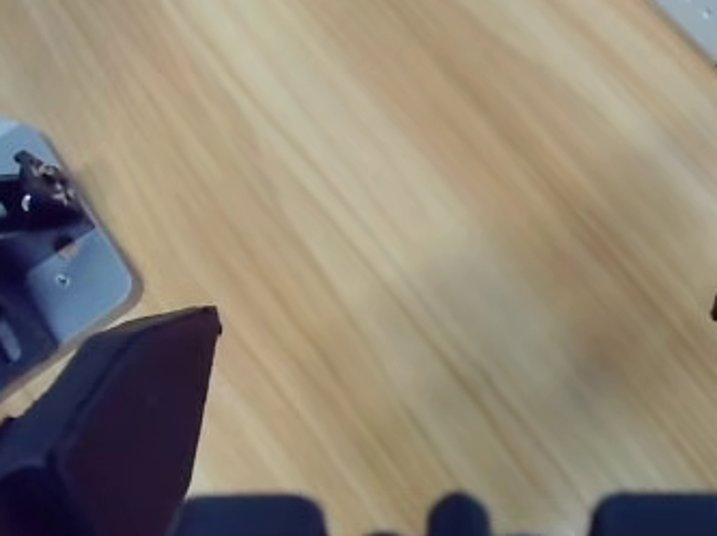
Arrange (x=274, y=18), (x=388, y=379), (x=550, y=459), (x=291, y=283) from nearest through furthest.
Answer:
(x=550, y=459)
(x=388, y=379)
(x=291, y=283)
(x=274, y=18)

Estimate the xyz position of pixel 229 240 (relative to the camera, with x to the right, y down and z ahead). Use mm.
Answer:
(-58, -12, 310)

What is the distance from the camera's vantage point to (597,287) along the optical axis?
0.264 metres

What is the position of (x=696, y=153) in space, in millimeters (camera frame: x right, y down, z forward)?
(149, -52, 273)

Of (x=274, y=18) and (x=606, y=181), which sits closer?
(x=606, y=181)

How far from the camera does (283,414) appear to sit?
0.277 meters

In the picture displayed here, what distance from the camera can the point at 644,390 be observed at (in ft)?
0.808

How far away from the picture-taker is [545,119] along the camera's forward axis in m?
0.295

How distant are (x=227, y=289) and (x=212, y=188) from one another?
5.1 cm

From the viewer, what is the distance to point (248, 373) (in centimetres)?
28.7

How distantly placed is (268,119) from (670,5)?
0.634 ft

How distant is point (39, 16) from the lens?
37.5 centimetres

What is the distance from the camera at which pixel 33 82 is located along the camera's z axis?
362 mm

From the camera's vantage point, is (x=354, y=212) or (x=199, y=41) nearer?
(x=354, y=212)

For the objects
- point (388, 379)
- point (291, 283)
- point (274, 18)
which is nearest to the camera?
point (388, 379)

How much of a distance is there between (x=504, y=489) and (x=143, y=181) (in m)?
0.221

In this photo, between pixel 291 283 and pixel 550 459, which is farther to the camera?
pixel 291 283

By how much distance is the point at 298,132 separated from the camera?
320mm

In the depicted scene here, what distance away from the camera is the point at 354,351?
11.00 inches

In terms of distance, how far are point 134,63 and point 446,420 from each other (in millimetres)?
237

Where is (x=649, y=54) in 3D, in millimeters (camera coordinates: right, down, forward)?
(135, -99, 294)

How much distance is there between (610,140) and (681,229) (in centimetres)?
5.2

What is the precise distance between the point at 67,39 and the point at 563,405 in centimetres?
30.8
